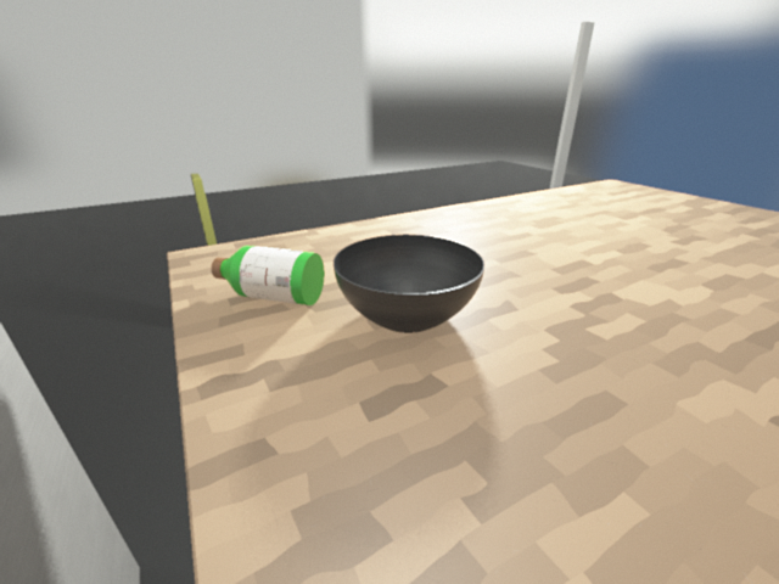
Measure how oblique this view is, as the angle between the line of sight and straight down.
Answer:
62°
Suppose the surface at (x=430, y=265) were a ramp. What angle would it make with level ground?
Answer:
59°
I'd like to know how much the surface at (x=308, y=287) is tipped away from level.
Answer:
90°
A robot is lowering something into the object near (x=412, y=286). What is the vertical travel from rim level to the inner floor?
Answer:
7 centimeters
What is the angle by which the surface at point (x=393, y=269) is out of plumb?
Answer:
35°
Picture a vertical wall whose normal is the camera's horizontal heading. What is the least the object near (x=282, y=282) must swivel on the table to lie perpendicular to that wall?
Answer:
75°
